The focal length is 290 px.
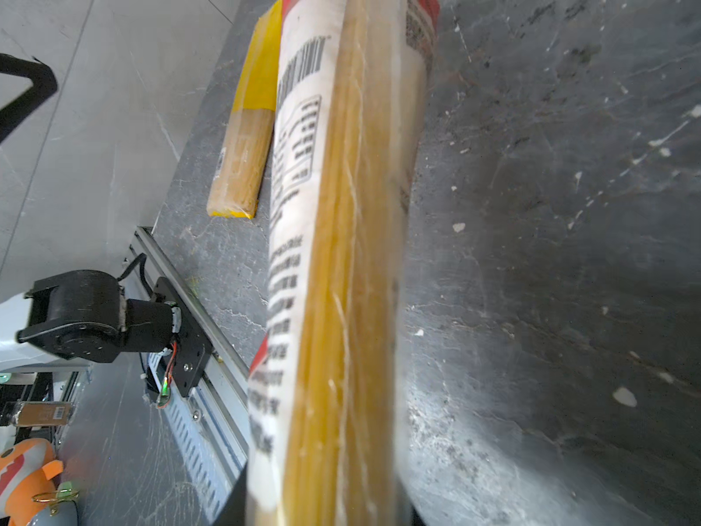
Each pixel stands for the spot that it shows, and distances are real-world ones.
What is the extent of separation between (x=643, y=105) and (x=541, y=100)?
0.152ft

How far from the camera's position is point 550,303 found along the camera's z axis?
17.1 centimetres

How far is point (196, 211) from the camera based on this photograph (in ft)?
1.44

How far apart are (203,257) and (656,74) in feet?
1.45

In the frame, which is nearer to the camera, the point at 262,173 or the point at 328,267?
the point at 328,267

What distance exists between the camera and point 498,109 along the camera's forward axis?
0.685ft

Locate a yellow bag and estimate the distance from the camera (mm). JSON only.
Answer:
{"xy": [247, 151], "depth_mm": 348}

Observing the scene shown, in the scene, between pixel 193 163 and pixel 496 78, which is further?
pixel 193 163

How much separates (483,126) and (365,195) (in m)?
0.18

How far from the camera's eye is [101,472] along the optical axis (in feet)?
1.42

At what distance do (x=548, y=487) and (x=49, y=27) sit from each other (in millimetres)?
765

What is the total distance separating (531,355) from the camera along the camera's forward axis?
170 mm

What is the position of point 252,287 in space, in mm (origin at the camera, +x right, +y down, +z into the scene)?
(-112, 26, 320)

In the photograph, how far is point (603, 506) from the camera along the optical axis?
145mm

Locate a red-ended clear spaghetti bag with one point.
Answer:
(337, 272)

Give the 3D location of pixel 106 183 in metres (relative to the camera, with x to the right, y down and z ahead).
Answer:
(-0.477, -0.145, 0.528)

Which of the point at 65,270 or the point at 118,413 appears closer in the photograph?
the point at 118,413

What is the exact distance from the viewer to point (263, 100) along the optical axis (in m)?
0.35

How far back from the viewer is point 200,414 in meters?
0.32
